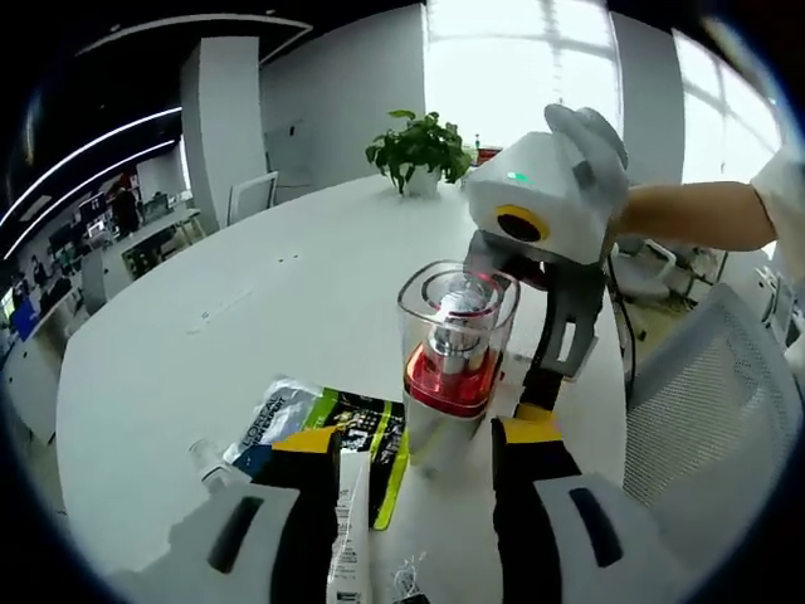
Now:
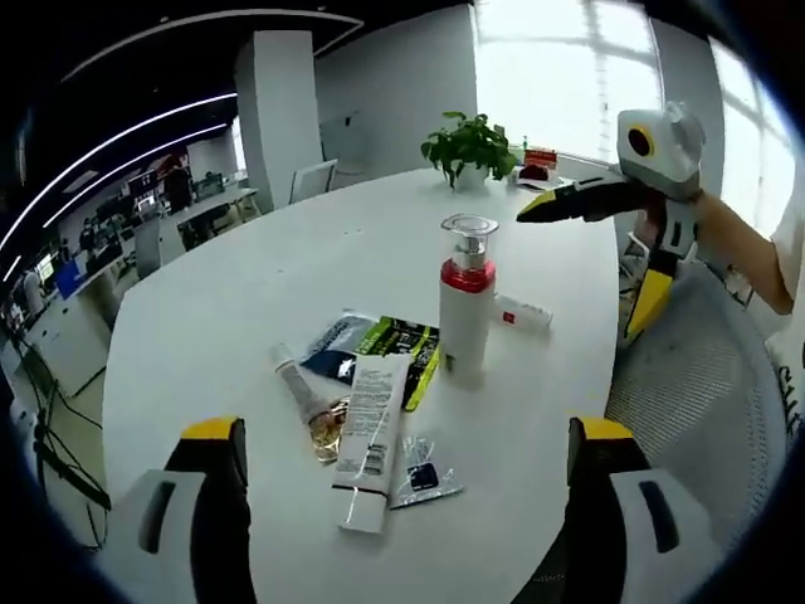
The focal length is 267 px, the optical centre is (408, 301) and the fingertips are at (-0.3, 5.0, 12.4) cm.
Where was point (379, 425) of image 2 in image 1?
[344, 569]
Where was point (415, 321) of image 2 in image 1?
[370, 395]
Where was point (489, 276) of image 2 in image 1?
[485, 392]
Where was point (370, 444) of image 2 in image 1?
[339, 593]
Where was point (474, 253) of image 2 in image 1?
[463, 352]
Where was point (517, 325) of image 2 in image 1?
[509, 383]
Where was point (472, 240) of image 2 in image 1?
[463, 337]
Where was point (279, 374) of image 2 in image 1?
[206, 486]
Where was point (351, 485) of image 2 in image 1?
out of view
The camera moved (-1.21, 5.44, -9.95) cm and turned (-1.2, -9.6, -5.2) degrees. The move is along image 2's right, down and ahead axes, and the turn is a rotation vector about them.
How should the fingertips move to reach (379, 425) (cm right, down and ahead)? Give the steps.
Same point in image 1: (344, 569)
Lens distortion: too large to triangulate
Estimated depth ≈ 20.4 cm
Right of the camera ≈ -2.5 cm
Down from the camera ≈ 10.4 cm
From the fingertips = (right, down, depth) - fingertips = (-2.5, 10.4, 20.4) - (-0.3, 5.0, 12.4) = (-2.2, 5.4, 8.0) cm
Between the fingers? no
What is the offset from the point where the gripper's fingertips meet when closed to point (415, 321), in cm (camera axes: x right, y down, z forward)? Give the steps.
Same point in image 1: (370, 395)
Lens distortion: small
With the camera's turn undone = (370, 395) rotated by (1.2, 9.6, 5.2) degrees = (407, 386)
Parallax in y = 386 - 321 = 65 px
Pixels from centre = 386 - 301 = 85 px
Depth = (focal length * move down - pixels from centre * move ahead) / parallax = (267 * 5.44 - 85 * (-9.95)) / 65 = (1452.48 - (-845.75)) / 65 = 2298.23 / 65 = 35.4 cm
Right of the camera = (x - centre x) * depth / focal length = (415 - 408) * 35.4 / 267 = 0.9 cm
Down from the camera = (y - centre y) * depth / focal length = (321 - 301) * 35.4 / 267 = 2.7 cm
From the fingertips = (right, down, depth) - fingertips = (0.9, 2.7, 35.4) - (-0.3, 5.0, 12.4) = (1.2, -2.3, 23.0) cm
Between the fingers? no
